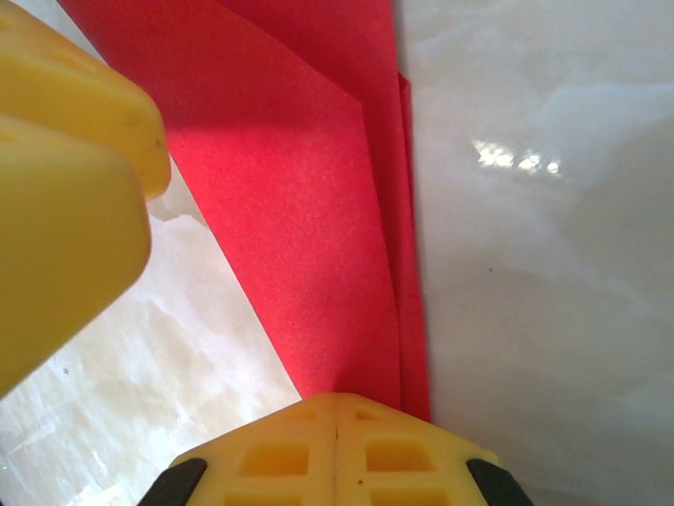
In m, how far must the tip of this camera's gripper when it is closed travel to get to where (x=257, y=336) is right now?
0.028

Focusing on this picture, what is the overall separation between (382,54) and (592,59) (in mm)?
31

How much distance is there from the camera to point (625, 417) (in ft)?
0.195

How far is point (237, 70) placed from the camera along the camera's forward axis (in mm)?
84

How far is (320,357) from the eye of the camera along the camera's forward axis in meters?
0.091

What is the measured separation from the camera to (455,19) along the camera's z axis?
0.207 feet

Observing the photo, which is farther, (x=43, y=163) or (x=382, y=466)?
(x=382, y=466)

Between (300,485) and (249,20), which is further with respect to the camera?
(249,20)

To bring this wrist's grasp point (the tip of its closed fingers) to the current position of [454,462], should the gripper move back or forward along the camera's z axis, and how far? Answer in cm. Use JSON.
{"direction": "back", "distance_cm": 3.1}

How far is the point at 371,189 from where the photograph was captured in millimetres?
76

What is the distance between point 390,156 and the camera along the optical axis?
7.3 centimetres

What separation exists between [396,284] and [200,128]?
56 mm

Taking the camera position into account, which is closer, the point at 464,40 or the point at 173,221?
the point at 464,40

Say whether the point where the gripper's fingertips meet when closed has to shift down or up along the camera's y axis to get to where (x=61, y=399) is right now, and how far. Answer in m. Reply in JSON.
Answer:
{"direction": "down", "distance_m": 0.030}

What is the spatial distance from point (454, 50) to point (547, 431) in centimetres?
6.2

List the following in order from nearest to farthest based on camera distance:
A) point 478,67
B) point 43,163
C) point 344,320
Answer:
point 43,163 < point 478,67 < point 344,320

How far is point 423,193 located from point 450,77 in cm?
1.9

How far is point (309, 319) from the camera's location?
91mm

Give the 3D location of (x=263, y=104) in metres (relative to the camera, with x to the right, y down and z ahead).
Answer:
(-0.015, -0.031, 0.084)

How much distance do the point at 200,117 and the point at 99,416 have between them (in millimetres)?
141

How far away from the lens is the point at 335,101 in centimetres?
7.6

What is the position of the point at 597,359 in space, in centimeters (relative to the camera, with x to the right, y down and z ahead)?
(3.8, 1.5, 6.0)

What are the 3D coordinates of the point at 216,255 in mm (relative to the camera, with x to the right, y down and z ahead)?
(-31, -1, 106)

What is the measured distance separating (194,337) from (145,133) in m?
0.076

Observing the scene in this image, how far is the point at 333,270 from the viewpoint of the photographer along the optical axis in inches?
3.32

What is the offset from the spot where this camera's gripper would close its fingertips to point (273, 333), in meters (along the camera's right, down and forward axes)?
(-0.016, -0.017, 0.005)

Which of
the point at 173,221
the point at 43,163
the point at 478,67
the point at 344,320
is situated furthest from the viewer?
the point at 173,221
